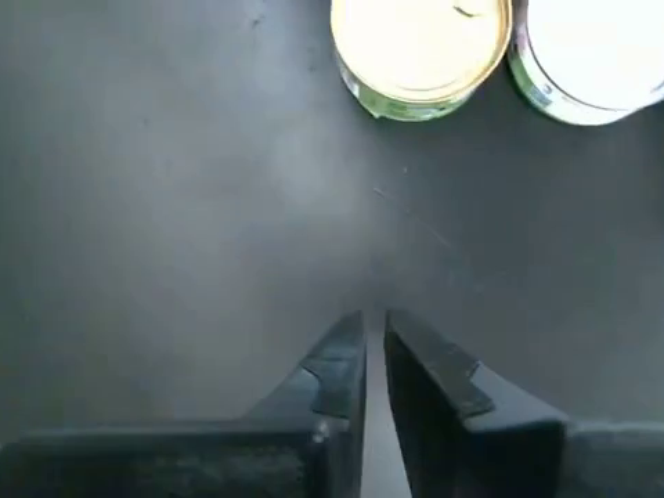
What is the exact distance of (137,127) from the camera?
9.97 inches

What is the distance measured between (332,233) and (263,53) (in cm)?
10.8

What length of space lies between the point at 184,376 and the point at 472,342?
15.8cm

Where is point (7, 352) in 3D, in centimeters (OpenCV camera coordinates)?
(-18.2, 5.8, 25.3)

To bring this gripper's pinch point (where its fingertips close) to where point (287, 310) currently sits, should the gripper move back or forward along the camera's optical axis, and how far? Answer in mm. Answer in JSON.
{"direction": "forward", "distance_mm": 138}

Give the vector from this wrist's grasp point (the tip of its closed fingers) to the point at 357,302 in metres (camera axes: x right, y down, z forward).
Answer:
(0.002, 0.010, 0.136)

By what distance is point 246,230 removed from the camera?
0.249 m

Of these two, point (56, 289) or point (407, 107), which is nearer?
point (407, 107)

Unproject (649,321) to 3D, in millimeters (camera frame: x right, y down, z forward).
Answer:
(171, 39, 238)

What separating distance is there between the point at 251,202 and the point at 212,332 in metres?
0.075

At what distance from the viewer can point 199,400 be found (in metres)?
0.247

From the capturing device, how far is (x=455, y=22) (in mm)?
215

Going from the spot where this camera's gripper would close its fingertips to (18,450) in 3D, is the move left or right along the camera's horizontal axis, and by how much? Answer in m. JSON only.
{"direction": "left", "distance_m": 0.037}

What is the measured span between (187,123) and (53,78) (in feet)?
0.272

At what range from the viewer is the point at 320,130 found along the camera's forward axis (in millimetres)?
249

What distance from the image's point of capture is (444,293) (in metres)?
0.243

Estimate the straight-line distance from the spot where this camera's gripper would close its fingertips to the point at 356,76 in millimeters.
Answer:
148

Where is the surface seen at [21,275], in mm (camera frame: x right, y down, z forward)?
(-175, 15, 254)

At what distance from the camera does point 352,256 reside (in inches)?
9.68

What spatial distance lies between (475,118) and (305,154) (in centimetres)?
9.5

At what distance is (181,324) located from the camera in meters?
0.249

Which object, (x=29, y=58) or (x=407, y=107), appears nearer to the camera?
(x=407, y=107)

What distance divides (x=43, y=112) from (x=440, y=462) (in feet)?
0.931

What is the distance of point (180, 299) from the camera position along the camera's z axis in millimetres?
249
